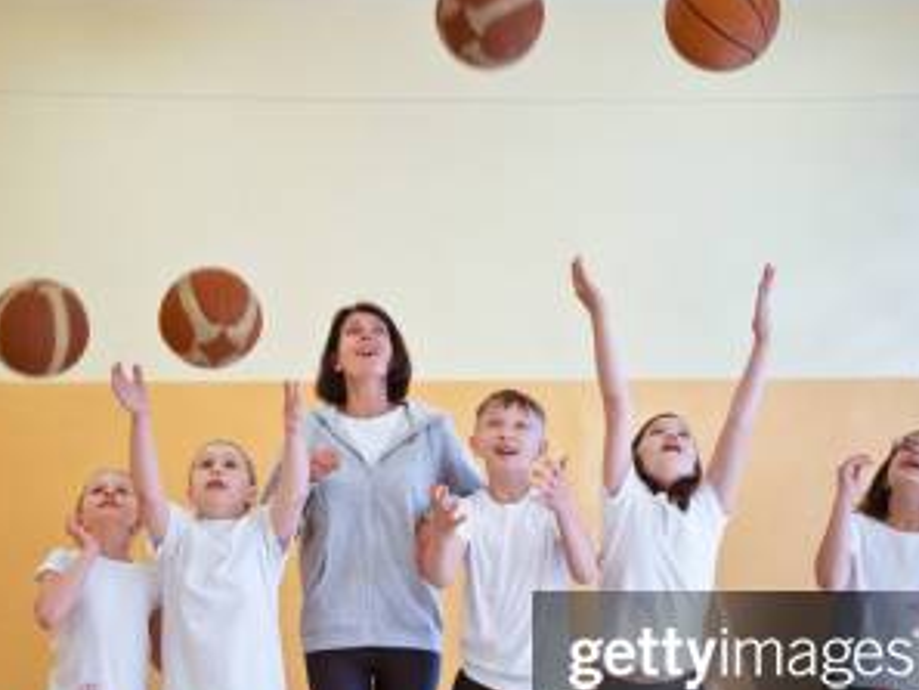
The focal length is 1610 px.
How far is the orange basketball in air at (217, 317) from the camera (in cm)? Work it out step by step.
Edges: (157, 317), (264, 317)
Physical span ≈ 24.6 cm
Apparent span = 264 − 157 = 107 px
Distance = focal length × physical span ÷ apparent span = 1610 × 24.6 ÷ 107 = 370.1 cm
